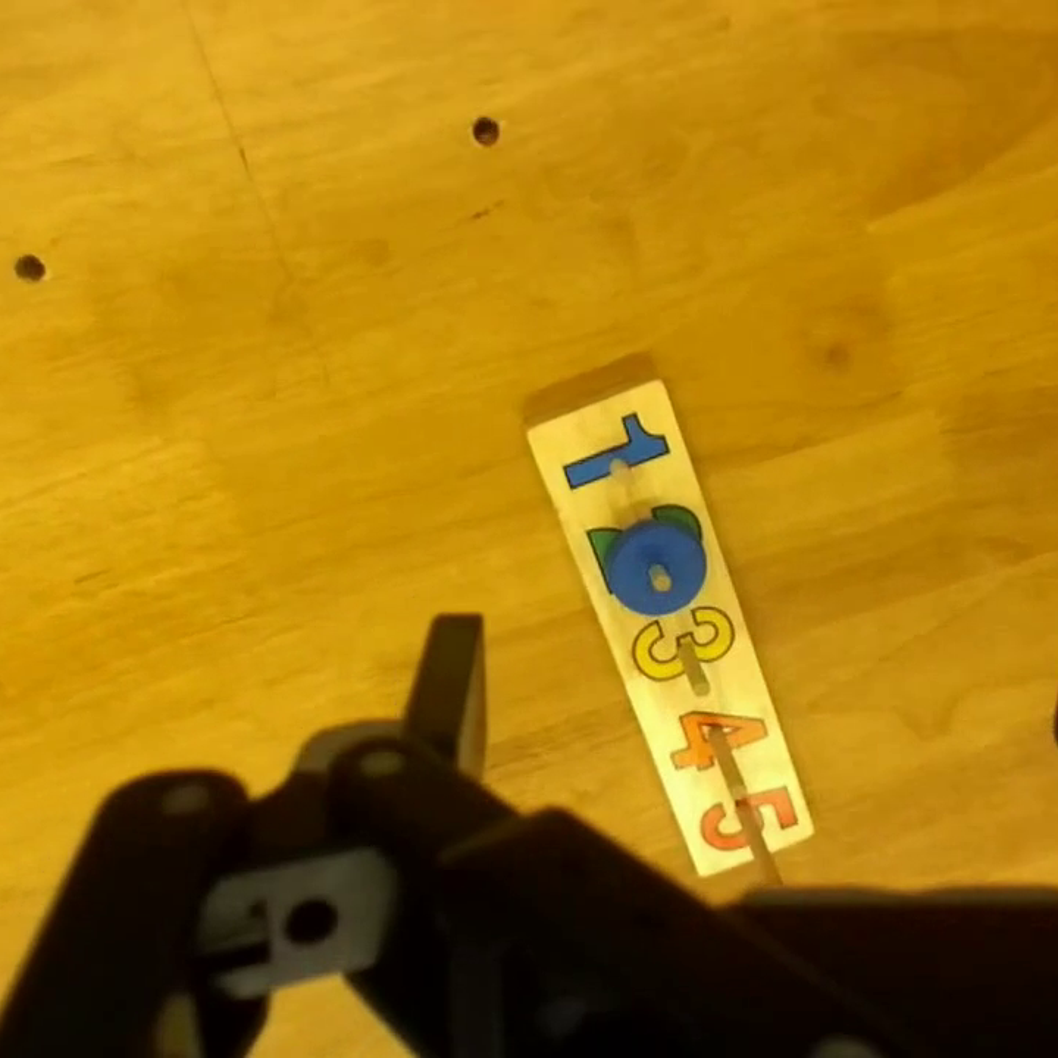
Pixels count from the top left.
Query: i need the depth for the table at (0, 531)
Result: 39.3 centimeters.
Query: Looking at the picture, what's the actual width of the wooden rack?
Result: 5.4 centimeters.
Query: In this picture, how far from the camera is the wooden rack?
Result: 42.8 centimeters.
